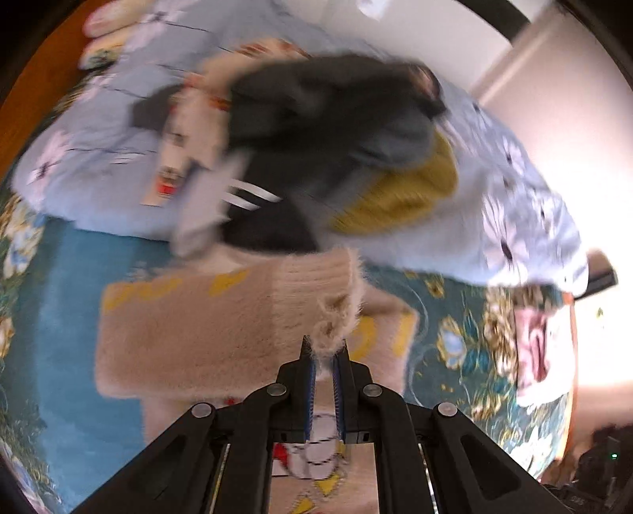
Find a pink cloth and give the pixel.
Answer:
(534,344)

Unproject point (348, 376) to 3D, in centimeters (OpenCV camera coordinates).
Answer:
(1.1, 3.9, 8.6)

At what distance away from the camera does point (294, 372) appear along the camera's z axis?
88mm

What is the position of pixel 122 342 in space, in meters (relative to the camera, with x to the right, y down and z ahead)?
(-0.172, 0.061, 0.154)

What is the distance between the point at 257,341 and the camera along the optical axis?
14.4 cm

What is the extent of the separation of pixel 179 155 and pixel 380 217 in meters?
0.282

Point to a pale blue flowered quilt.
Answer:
(514,190)

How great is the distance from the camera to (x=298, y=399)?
0.244 feet

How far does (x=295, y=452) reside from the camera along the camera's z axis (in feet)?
0.737

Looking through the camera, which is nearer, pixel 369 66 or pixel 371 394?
pixel 371 394

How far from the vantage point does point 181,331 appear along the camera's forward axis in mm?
156

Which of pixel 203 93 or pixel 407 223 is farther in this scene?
pixel 407 223

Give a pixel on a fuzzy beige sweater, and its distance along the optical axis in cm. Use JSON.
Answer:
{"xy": [190, 328], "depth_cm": 15.6}

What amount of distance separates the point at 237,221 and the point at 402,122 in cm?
21.7

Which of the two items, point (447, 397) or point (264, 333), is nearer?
point (264, 333)

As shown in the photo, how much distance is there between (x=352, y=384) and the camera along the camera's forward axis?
0.081 m

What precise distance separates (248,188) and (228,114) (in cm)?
9.3

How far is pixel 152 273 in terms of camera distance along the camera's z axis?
0.894 ft

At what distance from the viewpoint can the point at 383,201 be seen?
314 millimetres

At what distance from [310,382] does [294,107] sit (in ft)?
0.833

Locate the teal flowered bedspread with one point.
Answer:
[71, 316]
